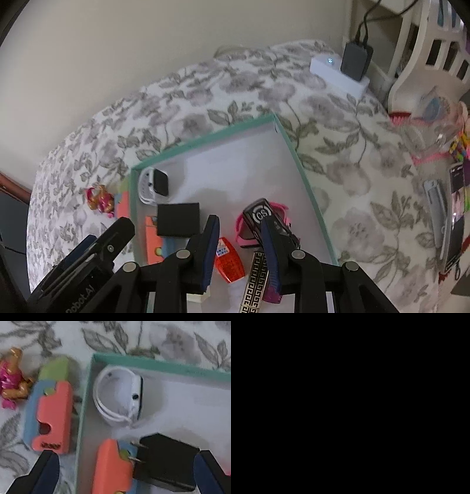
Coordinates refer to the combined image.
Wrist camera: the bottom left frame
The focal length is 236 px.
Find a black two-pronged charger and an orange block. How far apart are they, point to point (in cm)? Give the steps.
Black two-pronged charger: at (166, 461), depth ≈ 18.4 cm
Orange block: at (113, 484), depth ≈ 18.4 cm
Gap in the image plane ≈ 4.8 cm
Depth gap = 18.4 - 18.4 = 0.0 cm
Distance = √(gap in the image plane² + depth gap²) = √(4.8² + 0.0²) = 4.8 cm
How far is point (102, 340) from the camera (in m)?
0.276
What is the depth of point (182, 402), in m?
0.255
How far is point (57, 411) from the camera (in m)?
0.206
